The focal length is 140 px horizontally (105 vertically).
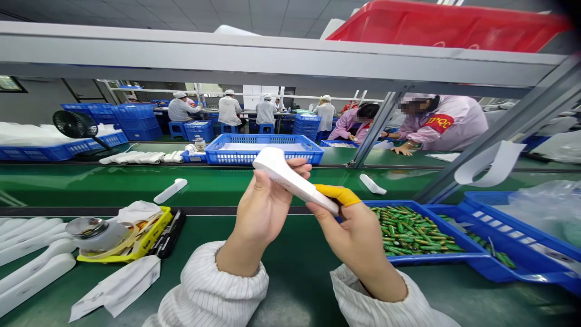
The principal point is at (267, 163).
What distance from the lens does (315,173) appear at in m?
0.777

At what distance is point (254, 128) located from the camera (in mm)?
4634

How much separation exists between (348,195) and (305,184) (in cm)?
4.9

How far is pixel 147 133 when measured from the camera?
3.224 metres

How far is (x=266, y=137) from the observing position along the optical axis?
1043 mm

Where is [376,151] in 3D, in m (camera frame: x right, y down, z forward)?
(1.078, -0.157, 1.403)

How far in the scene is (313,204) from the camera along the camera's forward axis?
0.574 feet

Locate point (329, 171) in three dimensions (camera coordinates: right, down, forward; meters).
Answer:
(0.346, 0.058, 0.795)

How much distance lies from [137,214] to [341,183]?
0.912 meters

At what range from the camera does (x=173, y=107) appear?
2969 millimetres

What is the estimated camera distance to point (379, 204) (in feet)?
1.396

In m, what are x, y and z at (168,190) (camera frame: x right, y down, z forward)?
(-0.353, 0.127, 0.505)

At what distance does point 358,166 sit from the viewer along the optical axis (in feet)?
2.538

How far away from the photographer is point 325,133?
3.846 metres

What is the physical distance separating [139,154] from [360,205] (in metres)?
1.022
